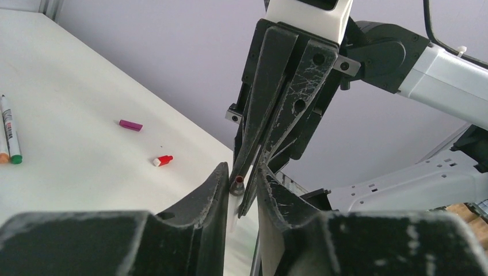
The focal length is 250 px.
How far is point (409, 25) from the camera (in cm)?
54.2
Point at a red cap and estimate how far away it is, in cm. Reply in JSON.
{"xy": [162, 161], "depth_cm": 44.9}
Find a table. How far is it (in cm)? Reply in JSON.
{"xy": [69, 75], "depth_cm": 49.0}
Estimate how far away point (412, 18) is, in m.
0.537
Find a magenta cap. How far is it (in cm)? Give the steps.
Location: (130, 125)
Edge pixels: (118, 122), (141, 128)
Size in pixels = √((141 − 118)² + (128 − 122)²) = 24 px
Physical size ≈ 4.4 cm
Distance from the camera = focal length × physical size / size in pixels = 250 × 4.4 / 24 = 45.8 cm
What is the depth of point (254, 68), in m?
0.187
